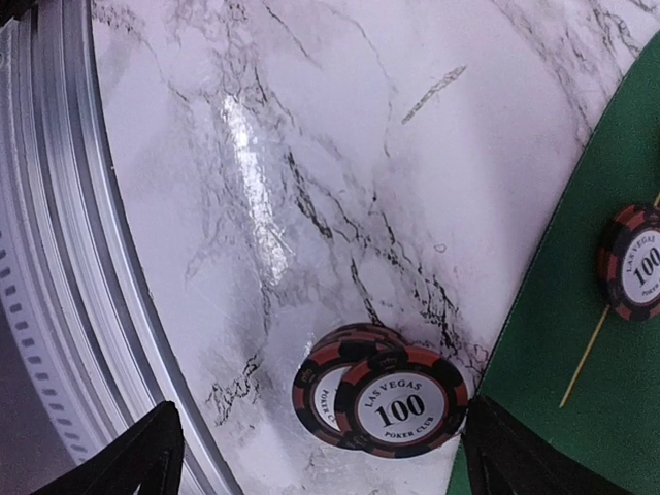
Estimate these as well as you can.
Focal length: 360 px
The distance between the lens and the surface at (x=184, y=236) is 123 mm.
In camera coordinates, the surface at (x=335, y=98) has a depth of 106 mm.
The surface at (x=240, y=457) sits 136 mm from the camera.
The range from the camera to the surface at (x=161, y=414) is 82 mm.
Measured from the camera, the surface at (x=625, y=162) is 89 mm away.
